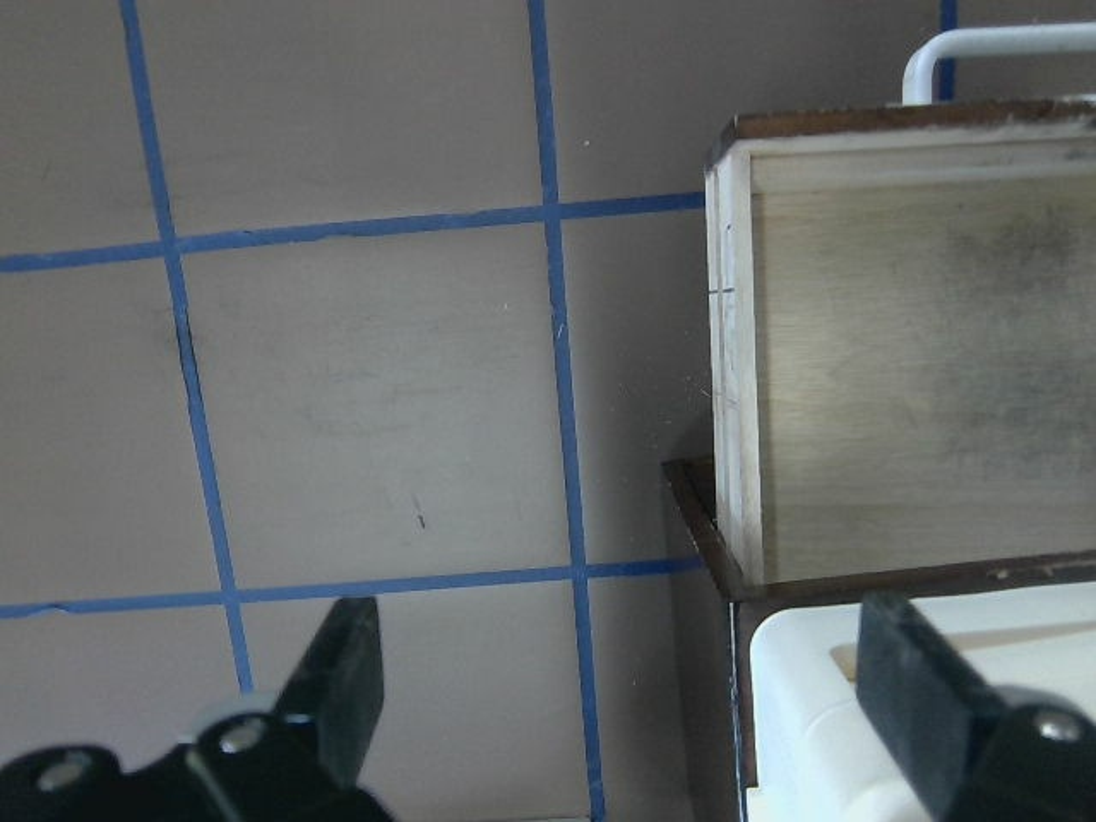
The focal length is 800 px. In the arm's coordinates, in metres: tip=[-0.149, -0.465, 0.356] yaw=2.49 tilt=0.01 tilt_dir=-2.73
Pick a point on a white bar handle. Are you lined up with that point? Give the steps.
White bar handle: pixel (1059, 38)
Going straight down, the gripper lands at: (589, 361)
Error right in the picture ≈ 0.201 m
Error up in the picture ≈ 0.156 m
Picture right, in the arm's axes = (cos(yaw), sin(yaw)) = (cos(2.49), sin(2.49)) = (-0.795, 0.606)
Picture up, in the arm's axes = (-sin(yaw), cos(yaw)) = (-0.606, -0.795)
Move = error right × picture right + error up × picture up = 0.201 × (-0.795, 0.606) + 0.156 × (-0.606, -0.795) = (-0.254, -0.002) m
New position = tip + move = (-0.149, -0.465) + (-0.254, -0.002) = (-0.403, -0.467) m
Distance to move = √((-0.254)² + (-0.002)²) = 0.254 m
Lined up (within 0.02 m)? 0.254 ≥ 0.02, so no
